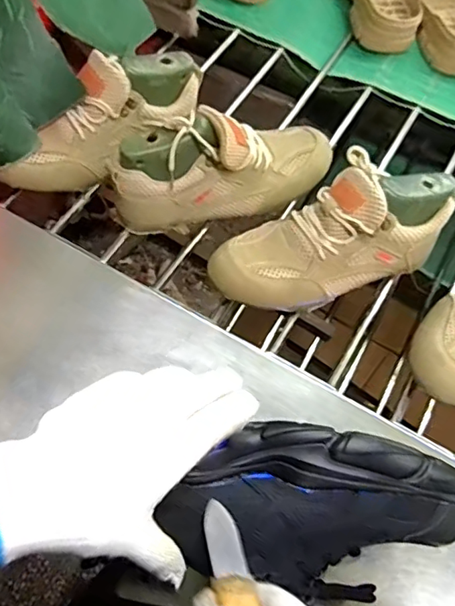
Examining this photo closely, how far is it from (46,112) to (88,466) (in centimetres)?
44.3

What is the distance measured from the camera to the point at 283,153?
633 mm

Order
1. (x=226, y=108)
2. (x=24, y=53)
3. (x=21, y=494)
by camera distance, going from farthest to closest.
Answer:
(x=226, y=108)
(x=24, y=53)
(x=21, y=494)

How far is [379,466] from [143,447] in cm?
16.4

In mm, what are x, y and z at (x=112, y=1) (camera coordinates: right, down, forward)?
(-137, -348, 645)

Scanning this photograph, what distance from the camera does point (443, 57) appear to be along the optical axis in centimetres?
85.4

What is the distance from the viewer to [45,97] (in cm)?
60.1

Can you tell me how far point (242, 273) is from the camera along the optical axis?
55.4 cm

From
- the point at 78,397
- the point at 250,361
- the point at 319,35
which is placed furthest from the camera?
the point at 319,35

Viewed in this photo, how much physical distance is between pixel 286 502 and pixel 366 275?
0.306 meters

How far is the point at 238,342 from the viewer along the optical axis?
21.13 inches

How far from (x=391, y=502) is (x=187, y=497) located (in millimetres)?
141

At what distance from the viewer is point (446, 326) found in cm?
57.0

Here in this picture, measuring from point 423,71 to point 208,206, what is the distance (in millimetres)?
442

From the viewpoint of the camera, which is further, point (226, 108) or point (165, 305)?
point (226, 108)

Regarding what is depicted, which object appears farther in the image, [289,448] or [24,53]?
[24,53]

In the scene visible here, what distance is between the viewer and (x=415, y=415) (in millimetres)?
935

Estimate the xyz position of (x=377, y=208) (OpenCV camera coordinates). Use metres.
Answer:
(0.138, -0.086, 0.545)

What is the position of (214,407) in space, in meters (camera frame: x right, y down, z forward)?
(-0.010, 0.073, 0.365)

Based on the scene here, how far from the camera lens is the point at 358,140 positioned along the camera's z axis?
48.66 inches

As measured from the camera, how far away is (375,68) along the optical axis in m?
0.835

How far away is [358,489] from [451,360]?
20.9 cm

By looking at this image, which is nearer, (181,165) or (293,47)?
(181,165)
